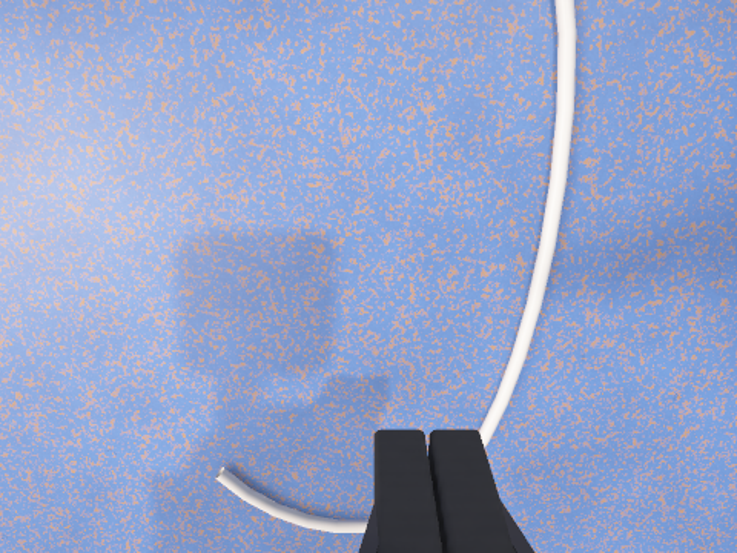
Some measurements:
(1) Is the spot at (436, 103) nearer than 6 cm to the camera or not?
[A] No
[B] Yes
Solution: [A]
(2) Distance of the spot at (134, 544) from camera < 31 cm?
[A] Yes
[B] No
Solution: [A]
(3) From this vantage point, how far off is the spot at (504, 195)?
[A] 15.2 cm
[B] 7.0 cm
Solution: [A]
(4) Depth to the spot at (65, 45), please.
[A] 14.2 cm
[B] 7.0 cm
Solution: [A]
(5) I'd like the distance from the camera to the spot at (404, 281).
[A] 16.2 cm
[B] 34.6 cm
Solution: [A]
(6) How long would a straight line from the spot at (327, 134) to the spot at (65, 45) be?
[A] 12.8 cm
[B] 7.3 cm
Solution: [B]
